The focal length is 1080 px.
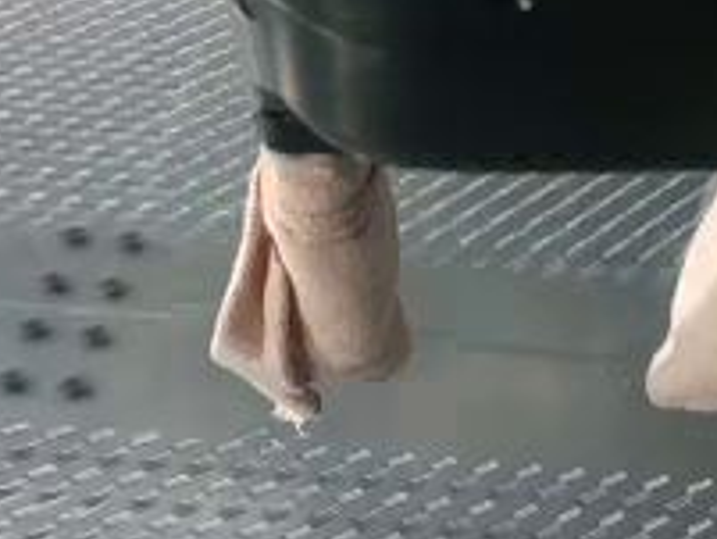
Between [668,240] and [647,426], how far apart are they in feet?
0.398

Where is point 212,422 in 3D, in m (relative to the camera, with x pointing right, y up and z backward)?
(-0.069, -0.073, -0.525)

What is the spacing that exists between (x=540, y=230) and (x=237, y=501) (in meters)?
0.222

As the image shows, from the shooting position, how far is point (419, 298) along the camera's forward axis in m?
0.567

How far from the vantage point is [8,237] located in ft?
1.973

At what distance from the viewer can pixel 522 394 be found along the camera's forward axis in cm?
52.8

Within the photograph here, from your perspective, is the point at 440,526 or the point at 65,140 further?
the point at 65,140

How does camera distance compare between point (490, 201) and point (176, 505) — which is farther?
point (490, 201)

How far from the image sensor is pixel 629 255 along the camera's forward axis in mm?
581

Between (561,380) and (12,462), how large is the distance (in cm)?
25.9

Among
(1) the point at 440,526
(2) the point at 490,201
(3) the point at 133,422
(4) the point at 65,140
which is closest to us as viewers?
(1) the point at 440,526

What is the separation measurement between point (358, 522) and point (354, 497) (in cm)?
1.2

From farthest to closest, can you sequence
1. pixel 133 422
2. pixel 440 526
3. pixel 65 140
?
pixel 65 140 → pixel 133 422 → pixel 440 526

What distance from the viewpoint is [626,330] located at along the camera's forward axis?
550 mm

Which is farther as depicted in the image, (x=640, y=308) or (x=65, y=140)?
(x=65, y=140)

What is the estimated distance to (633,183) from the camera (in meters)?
0.613

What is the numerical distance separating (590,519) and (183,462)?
0.618 ft

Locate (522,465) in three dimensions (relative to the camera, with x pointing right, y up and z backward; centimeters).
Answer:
(7.7, -9.2, -50.3)

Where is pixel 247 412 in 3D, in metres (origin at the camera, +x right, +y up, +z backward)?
(-0.052, -0.068, -0.528)

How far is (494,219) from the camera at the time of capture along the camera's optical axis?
0.600 meters

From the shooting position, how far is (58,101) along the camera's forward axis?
669 mm

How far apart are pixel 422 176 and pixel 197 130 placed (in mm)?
136

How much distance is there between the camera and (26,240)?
600mm
